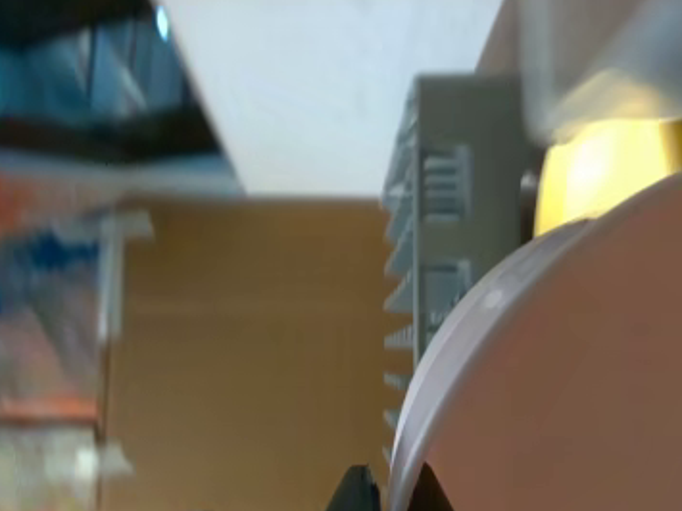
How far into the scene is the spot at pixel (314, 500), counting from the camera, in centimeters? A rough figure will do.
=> About 109cm.
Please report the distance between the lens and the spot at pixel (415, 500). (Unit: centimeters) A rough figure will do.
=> About 8cm.
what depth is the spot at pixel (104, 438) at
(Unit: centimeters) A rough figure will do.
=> About 115cm.
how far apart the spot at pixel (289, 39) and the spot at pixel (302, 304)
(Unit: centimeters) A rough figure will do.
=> About 57cm.
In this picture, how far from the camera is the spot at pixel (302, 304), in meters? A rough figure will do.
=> About 1.19m.
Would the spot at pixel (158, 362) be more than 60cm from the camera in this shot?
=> Yes.
